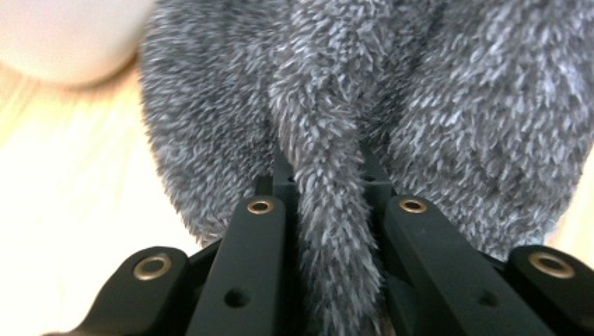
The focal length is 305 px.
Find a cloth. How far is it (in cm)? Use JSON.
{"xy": [436, 105], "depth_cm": 10.1}
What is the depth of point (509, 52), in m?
0.096
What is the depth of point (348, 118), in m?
0.088
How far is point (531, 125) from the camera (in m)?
0.093
